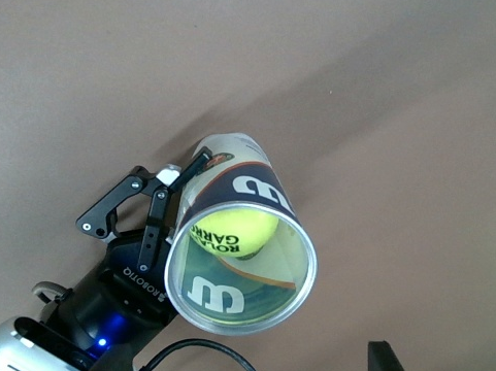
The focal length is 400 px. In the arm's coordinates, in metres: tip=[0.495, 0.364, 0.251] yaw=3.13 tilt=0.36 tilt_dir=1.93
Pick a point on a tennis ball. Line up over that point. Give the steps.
Tennis ball: pixel (238, 233)
Going straight down, the gripper lands at: (237, 235)
Gap right in the image: about 0.001 m
Gap up in the image: about 0.001 m
Image right, in the arm's axes = (cos(yaw), sin(yaw)) = (cos(3.13), sin(3.13)) = (-1.000, 0.012)
Image up, in the arm's axes = (-sin(yaw), cos(yaw)) = (-0.012, -1.000)
Move = gap right * image right + gap up * image up = 0.001 * (-1.000, 0.012) + 0.001 * (-0.012, -1.000) = (-0.001, -0.001) m
Target = tip + move = (0.495, 0.364) + (-0.001, -0.001) = (0.494, 0.363) m
Length of the move = sqrt((-0.001)^2 + (-0.001)^2) = 0.001 m
Lined up before moving (within 0.02 m)? 0.001 < 0.02, so yes
